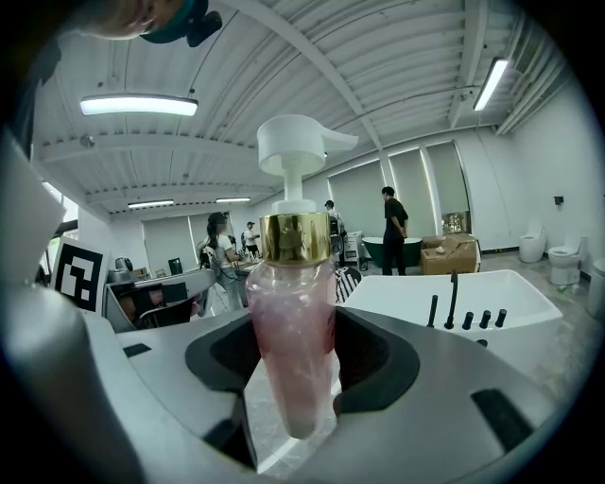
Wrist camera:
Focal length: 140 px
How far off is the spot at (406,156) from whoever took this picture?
It's 2497 millimeters away.
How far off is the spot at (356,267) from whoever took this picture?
It's 3113 millimeters away.
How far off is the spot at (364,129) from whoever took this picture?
It's 2146 millimeters away.
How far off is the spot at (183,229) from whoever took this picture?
It's 4054 millimeters away.
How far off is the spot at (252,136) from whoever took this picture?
It's 1946 millimeters away.
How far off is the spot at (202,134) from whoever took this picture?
It's 1516 millimeters away.
